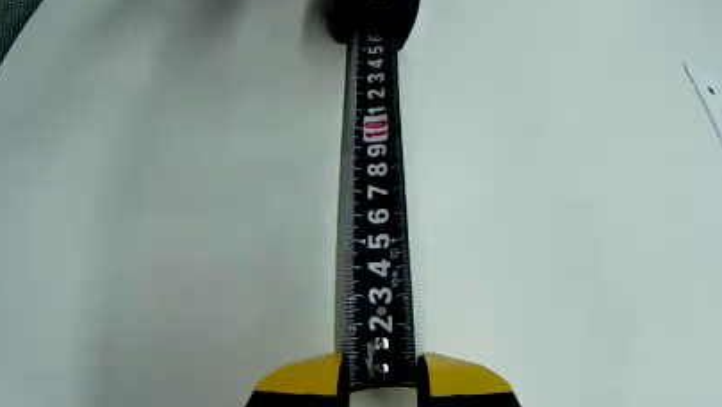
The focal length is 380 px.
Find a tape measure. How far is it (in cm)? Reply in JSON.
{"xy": [377, 254], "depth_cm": 12.9}
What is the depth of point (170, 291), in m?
0.129
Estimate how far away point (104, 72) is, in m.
0.173
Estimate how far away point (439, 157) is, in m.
0.172
